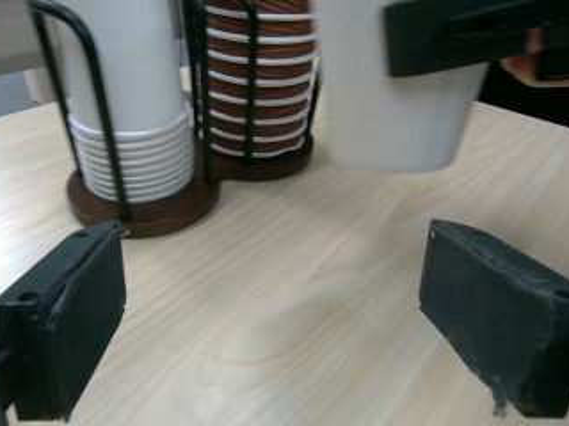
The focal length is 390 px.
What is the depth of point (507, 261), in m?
0.07
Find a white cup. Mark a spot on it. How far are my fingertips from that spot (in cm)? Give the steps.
Where the fingertips would meet: pixel (276, 238), depth ≈ 11.4 cm
White cup: pixel (397, 118), depth ≈ 14.4 cm
Forward = object depth - fingertip depth = 14.4 - 11.4 = 3.0 cm
Right of the fingertips ≈ 4.8 cm
Down from the fingertips ≈ -4.3 cm
Total distance = √(forward² + right² + down²) = √(3.0² + 4.8² + (-4.3)²) = 7.1 cm
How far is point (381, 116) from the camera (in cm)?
14.6
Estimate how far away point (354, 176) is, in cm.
30.7
